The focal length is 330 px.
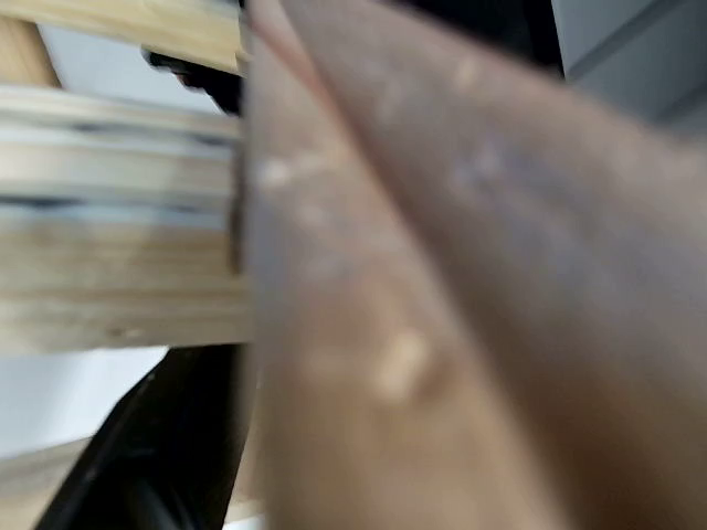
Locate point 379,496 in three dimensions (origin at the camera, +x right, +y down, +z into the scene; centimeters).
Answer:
(0.6, 3.9, 6.1)

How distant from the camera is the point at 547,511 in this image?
63 millimetres

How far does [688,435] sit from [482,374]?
3.7 centimetres

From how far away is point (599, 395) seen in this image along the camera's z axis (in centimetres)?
7.7

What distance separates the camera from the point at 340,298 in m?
0.077

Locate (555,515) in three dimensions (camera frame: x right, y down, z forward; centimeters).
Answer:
(3.9, 4.3, 6.3)

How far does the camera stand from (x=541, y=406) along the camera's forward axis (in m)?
0.074

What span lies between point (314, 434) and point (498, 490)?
0.119 ft

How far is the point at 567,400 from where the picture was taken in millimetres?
76

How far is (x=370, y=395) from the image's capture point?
0.212ft

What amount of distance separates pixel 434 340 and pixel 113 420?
66 mm

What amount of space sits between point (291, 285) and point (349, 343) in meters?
0.018

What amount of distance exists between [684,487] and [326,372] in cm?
6.6

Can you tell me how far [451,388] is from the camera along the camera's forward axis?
7.2cm

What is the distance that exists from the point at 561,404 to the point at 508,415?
0.015 meters

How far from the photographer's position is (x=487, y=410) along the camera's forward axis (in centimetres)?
7.1

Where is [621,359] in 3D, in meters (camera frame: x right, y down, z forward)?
(0.068, 0.019, 0.083)

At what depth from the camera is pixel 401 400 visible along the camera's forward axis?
0.218ft
